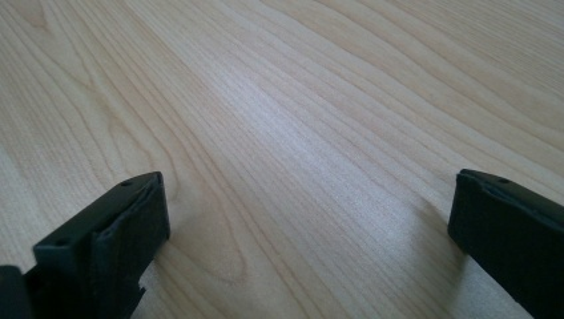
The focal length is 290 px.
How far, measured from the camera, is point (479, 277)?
89mm

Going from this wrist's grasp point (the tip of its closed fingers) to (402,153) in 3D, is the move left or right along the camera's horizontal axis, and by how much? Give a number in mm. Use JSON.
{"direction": "right", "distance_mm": 37}

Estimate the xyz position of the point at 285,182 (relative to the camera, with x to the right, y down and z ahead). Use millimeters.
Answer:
(1, 8, 103)

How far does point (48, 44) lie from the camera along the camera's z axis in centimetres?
13.6

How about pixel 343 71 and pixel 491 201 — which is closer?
pixel 491 201

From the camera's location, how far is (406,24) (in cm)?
14.2

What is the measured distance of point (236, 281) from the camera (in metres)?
0.09

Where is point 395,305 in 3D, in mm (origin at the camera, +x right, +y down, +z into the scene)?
(34, 43, 85)

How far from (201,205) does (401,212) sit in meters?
0.07

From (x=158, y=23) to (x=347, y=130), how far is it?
0.352ft

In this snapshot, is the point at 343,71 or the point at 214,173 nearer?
the point at 214,173

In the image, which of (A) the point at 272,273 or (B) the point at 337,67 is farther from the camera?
(B) the point at 337,67

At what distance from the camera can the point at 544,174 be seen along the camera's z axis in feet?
0.34

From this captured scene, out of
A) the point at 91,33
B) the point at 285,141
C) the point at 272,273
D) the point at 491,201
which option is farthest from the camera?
the point at 91,33

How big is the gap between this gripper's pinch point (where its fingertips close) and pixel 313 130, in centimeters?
1.8

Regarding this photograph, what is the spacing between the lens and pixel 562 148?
0.11 m

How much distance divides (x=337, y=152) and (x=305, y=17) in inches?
3.03

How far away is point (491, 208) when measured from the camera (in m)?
0.07

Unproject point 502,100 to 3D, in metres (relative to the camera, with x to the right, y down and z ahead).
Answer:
(0.093, -0.025, 0.120)

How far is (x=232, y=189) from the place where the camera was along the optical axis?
102mm

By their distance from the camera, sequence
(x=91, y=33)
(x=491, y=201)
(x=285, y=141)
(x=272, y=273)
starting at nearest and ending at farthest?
(x=491, y=201), (x=272, y=273), (x=285, y=141), (x=91, y=33)

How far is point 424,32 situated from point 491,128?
5.7 centimetres

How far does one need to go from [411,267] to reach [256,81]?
3.62 inches

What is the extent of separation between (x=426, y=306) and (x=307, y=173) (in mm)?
55

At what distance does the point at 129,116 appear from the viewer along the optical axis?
0.12 meters

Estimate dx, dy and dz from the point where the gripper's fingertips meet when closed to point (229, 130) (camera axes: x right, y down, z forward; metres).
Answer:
(-0.029, -0.018, 0.001)

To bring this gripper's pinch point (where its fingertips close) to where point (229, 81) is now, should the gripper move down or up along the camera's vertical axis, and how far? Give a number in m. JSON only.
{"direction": "up", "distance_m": 0.040}
